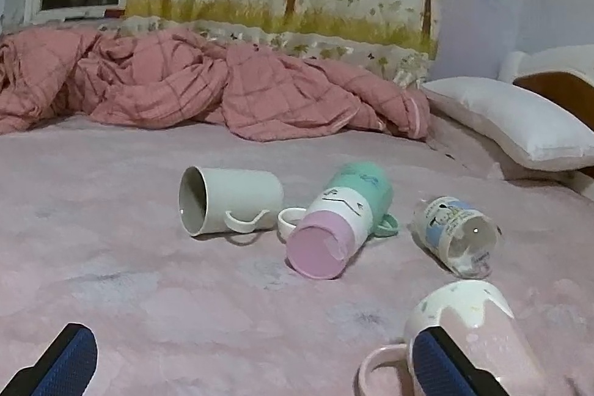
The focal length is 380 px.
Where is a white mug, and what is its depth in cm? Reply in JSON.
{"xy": [217, 200], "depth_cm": 41.3}
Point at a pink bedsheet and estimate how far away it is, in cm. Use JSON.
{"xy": [163, 79], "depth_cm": 100.6}
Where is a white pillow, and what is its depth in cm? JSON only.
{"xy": [536, 131], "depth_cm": 75.9}
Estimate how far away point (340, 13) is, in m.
1.206
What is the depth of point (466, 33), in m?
1.269
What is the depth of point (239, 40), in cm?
127.6
